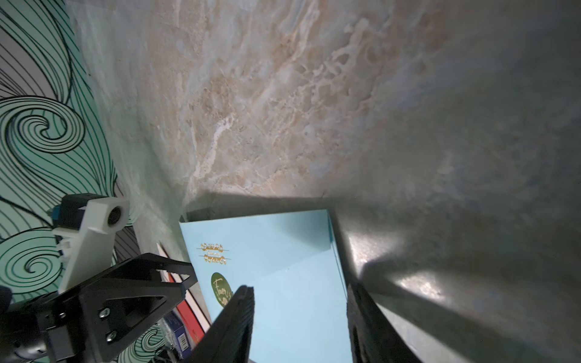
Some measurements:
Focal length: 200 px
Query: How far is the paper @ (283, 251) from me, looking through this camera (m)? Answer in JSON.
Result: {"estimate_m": 0.121}
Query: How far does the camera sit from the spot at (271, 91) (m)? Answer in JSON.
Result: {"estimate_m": 0.099}
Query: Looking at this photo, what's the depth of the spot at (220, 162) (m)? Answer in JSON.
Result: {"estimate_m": 0.152}
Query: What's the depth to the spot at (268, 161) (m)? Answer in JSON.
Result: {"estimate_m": 0.113}
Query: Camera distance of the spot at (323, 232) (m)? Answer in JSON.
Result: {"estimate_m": 0.099}
